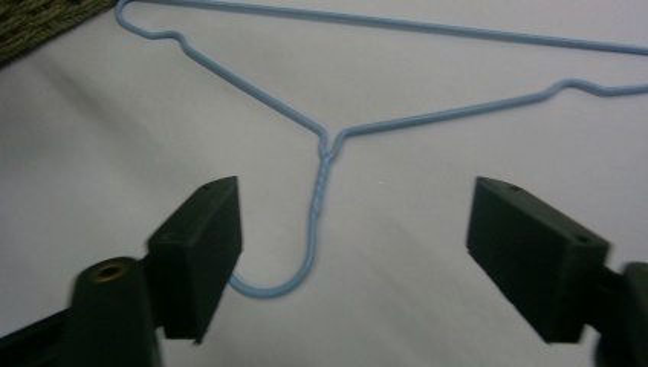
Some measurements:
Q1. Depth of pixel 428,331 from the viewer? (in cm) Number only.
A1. 15.4

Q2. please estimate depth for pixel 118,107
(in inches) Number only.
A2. 8.7

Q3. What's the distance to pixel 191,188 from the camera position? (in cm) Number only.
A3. 19.3

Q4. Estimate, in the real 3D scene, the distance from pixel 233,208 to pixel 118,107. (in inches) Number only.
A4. 7.1

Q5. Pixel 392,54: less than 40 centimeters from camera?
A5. Yes

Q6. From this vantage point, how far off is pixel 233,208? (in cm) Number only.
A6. 9.3

